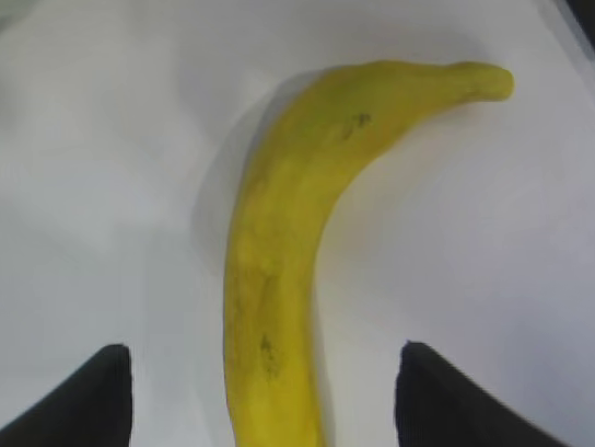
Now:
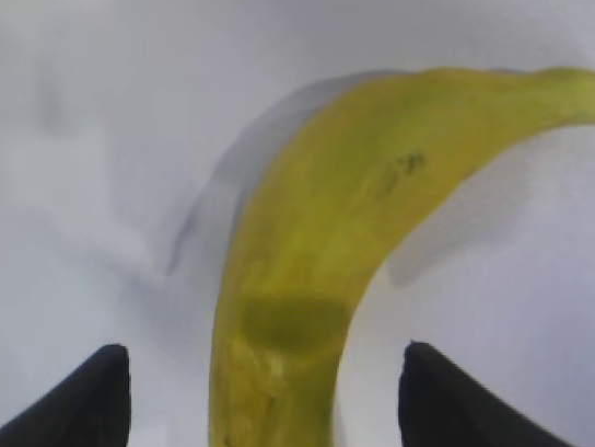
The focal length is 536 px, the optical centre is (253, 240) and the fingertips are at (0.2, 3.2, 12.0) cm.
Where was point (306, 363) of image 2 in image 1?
[292, 251]
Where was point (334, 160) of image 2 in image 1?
[310, 116]
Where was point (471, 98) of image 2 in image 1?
[402, 79]
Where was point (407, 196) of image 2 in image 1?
[359, 142]
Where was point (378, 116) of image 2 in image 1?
[339, 88]
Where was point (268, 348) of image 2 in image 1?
[266, 240]
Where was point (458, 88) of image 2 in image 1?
[394, 73]
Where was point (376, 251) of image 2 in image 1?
[340, 179]
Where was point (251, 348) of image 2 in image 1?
[254, 239]
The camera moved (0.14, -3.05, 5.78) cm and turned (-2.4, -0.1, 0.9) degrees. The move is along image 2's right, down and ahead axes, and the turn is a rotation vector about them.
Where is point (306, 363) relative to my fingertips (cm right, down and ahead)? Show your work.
In image 1: (292, 251)
Lens distortion: small
Corrected for the turn = (292, 251) rotated by (2.4, 0.1, -0.9) degrees = (293, 228)
Parallax in y = 228 - 363 = -135 px
Pixels from centre = 228 - 240 = -12 px
Depth = (focal length × move down - pixels from centre × move ahead) / parallax = (536 × (-3.05) - (-12) × 5.78) / (-135) = (-1634.8 - (-69.36)) / (-135) = -1565.44 / (-135) = 11.6 cm
Right of the camera = (x - centre x) × depth / focal length = (306 - 253) × 11.6 / 536 = 1.1 cm
Down from the camera = (y - centre y) × depth / focal length = (363 - 240) × 11.6 / 536 = 2.7 cm
From the fingertips = (right, down, depth) - fingertips = (1.1, 2.7, 11.6) - (0.2, 3.2, 12.0) = (0.9, -0.5, -0.4) cm
Between the fingers? yes
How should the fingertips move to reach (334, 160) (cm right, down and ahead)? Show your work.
In image 1: (310, 116)
Lens distortion: small
Corrected for the turn = (310, 116) rotated by (2.4, 0.1, -0.9) degrees = (309, 91)
Parallax in y = 91 - 160 = -69 px
Pixels from centre = 91 - 240 = -149 px
Depth = (focal length × move down - pixels from centre × move ahead) / parallax = (536 × (-3.05) - (-149) × 5.78) / (-69) = (-1634.8 - (-861.22)) / (-69) = -773.58 / (-69) = 11.2 cm
Right of the camera = (x - centre x) × depth / focal length = (334 - 253) × 11.2 / 536 = 1.7 cm
Down from the camera = (y - centre y) × depth / focal length = (160 - 240) × 11.2 / 536 = -1.7 cm
From the fingertips = (right, down, depth) - fingertips = (1.7, -1.7, 11.2) - (0.2, 3.2, 12.0) = (1.5, -4.9, -0.8) cm
Between the fingers? no
